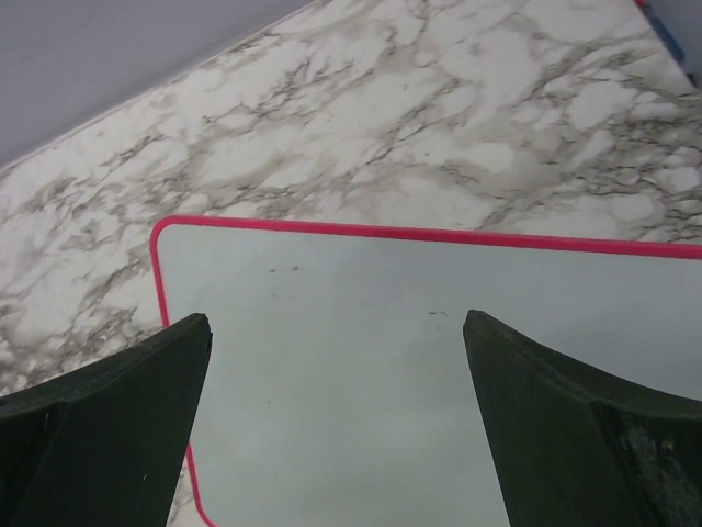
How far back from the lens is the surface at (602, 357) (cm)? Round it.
21 cm
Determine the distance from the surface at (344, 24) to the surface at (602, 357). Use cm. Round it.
46 cm
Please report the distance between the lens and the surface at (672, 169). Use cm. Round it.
36 cm
